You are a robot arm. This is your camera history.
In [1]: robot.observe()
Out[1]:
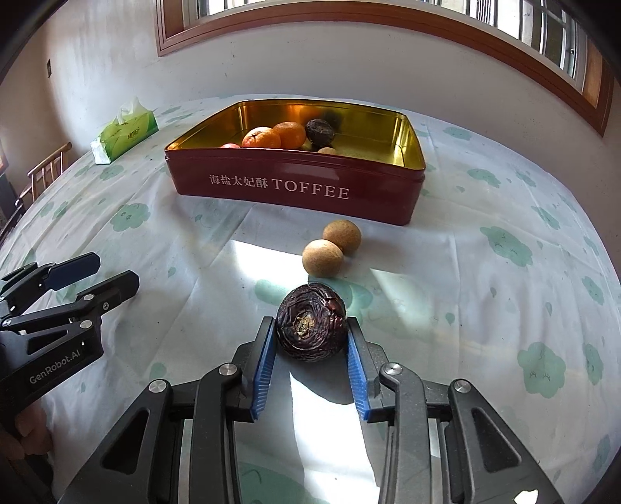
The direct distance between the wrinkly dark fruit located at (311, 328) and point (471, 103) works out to 67.1cm.
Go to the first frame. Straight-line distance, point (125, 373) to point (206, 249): 10.8cm.
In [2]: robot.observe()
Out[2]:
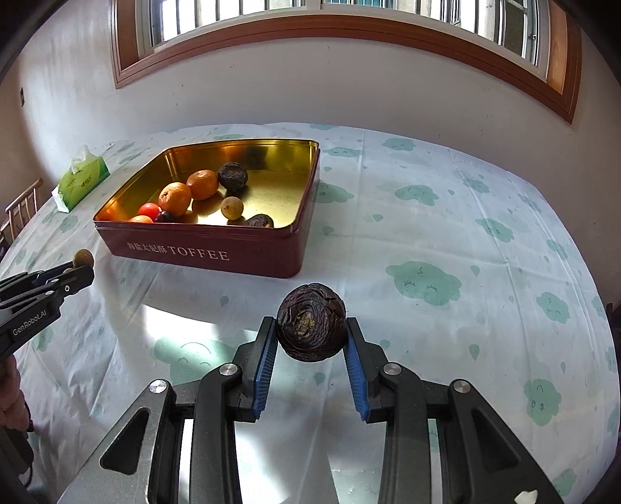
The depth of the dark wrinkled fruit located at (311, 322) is 10.6cm.
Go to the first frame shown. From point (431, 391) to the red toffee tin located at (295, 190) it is 16.4cm.
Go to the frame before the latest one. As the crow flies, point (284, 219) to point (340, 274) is 6.6cm.
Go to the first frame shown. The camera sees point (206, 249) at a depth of 16.6cm.
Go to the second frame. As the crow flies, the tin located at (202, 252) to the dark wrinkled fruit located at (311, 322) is 12.3cm.
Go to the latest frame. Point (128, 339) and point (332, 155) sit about 36.0cm from each other.
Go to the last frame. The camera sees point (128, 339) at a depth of 14.9cm.
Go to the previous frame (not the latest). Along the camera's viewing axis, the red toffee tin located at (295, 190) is 18.3cm out.
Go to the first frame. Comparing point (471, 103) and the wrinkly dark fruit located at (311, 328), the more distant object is point (471, 103).
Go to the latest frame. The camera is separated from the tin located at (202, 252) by 18.3cm.
